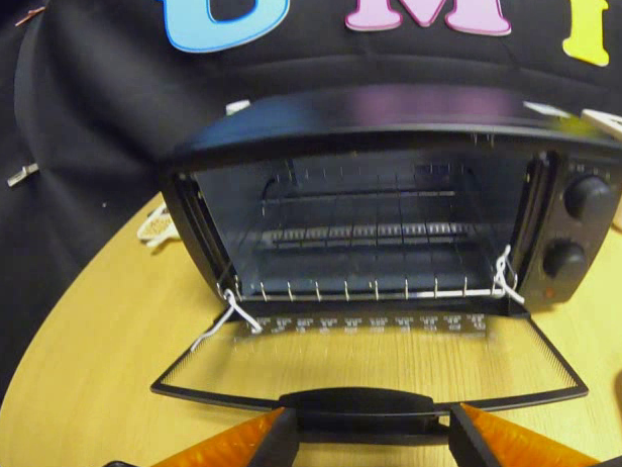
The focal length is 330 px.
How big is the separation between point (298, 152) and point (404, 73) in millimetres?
554

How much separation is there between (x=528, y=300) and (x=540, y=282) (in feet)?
0.089

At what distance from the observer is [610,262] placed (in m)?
0.296

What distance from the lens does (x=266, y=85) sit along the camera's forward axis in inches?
24.77

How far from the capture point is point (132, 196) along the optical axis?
791 millimetres

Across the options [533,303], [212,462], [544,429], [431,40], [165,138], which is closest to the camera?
[212,462]

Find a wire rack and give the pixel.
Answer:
[370,289]

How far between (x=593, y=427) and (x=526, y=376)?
93 millimetres

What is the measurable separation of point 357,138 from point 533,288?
0.675 ft

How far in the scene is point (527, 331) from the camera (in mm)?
251

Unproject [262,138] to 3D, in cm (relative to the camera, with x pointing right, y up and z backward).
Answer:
(-3.1, 6.5, -18.7)

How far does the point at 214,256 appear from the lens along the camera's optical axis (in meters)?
0.257

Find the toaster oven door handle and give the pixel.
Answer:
[364,402]

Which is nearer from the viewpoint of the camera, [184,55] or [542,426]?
[542,426]

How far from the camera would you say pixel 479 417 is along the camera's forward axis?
104 millimetres

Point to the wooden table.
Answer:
[56,375]

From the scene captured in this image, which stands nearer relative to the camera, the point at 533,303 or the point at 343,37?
the point at 533,303

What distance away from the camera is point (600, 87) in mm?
481

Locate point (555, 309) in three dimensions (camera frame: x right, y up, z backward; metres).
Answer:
(0.262, -0.090, -0.269)

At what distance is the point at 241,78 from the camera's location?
0.619m
